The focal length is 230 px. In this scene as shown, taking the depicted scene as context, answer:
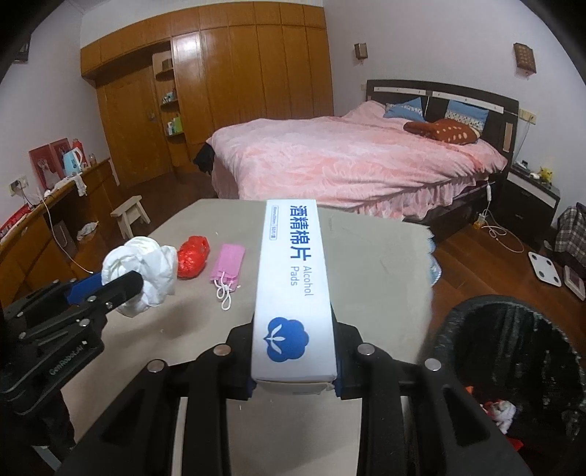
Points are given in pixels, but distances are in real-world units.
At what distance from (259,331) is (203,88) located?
10.748ft

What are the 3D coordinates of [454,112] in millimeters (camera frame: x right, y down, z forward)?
(1431, -1214, 1321)

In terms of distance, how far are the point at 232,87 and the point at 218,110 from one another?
0.392 m

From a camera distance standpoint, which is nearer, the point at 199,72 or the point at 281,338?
the point at 281,338

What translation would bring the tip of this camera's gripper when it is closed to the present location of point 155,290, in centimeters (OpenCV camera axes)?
(-10.9, -0.4, 2.1)

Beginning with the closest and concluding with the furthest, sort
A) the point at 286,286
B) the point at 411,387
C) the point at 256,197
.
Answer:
the point at 411,387, the point at 286,286, the point at 256,197

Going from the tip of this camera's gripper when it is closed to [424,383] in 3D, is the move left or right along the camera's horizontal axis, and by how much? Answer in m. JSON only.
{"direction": "right", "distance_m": 0.042}

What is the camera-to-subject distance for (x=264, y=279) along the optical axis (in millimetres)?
97

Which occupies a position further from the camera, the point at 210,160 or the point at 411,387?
the point at 210,160

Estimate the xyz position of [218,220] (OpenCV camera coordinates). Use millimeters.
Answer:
(-166, -65, 479)

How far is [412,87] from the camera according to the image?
1.727 meters

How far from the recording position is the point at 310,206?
0.130 m

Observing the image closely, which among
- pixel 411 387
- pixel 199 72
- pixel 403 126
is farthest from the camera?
pixel 199 72

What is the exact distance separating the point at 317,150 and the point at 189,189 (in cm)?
204.4

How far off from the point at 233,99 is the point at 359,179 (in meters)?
2.791

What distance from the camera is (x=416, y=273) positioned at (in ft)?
0.977

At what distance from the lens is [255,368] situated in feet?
0.232

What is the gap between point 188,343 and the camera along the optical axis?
24.0cm

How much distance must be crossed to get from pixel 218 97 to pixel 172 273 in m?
3.197

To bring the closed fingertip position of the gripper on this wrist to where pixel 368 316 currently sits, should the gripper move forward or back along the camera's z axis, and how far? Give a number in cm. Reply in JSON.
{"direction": "forward", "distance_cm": 12.2}

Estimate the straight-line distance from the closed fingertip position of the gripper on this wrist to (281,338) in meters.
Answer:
0.051

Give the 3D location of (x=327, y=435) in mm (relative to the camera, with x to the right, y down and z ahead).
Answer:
(31, 167, 149)

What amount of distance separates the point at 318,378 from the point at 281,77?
141.73 inches

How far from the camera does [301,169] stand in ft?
2.235

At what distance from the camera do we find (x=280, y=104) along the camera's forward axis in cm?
283.9

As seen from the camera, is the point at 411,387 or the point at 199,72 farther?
the point at 199,72

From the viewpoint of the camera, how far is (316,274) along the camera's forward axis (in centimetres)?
9.8
